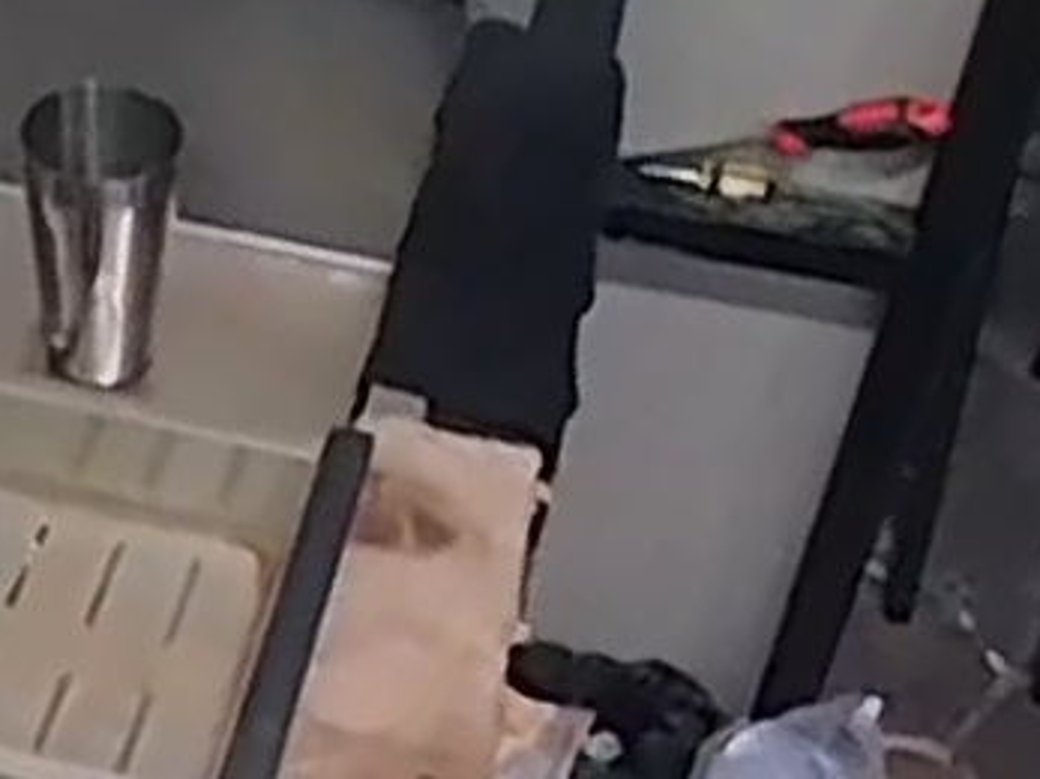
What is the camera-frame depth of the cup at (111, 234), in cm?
117.1
